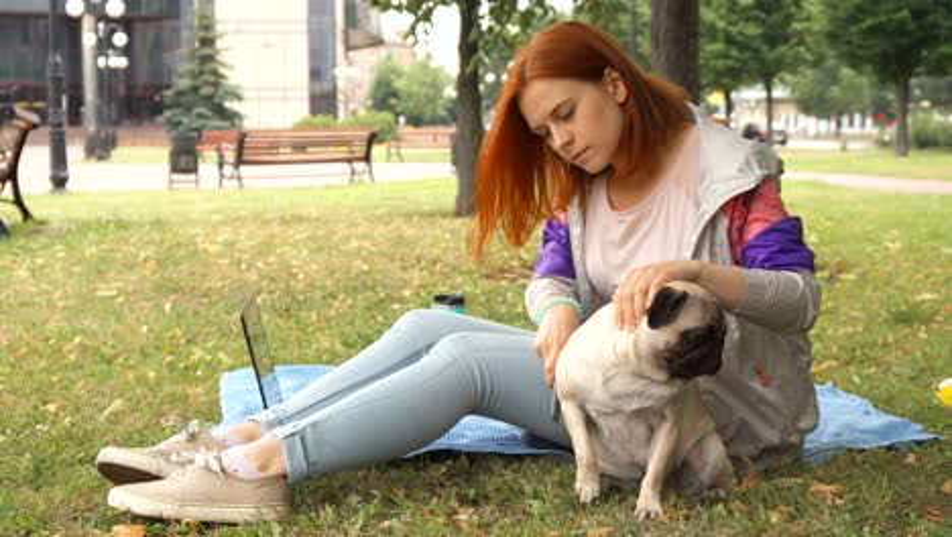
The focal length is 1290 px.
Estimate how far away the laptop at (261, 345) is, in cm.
382.6
